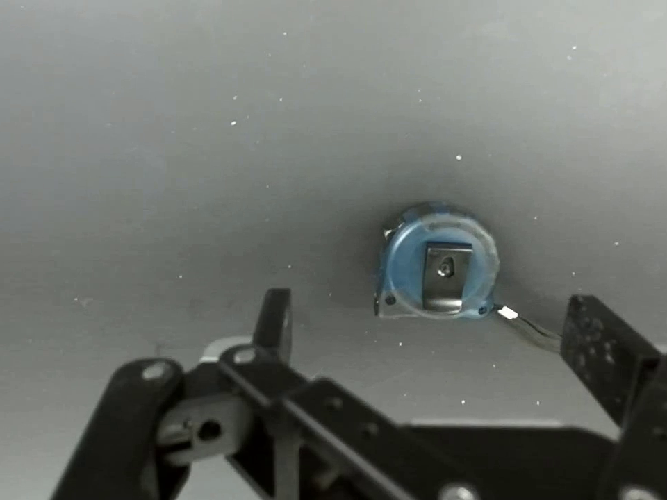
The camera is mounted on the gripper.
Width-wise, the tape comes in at 5.9 centimetres.
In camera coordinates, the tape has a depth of 26.0 centimetres.
